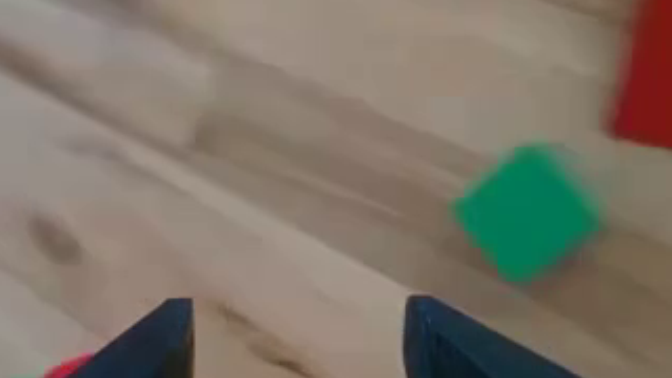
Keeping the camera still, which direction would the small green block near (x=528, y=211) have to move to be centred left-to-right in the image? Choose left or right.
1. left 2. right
1
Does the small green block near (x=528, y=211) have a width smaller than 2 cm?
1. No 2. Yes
1
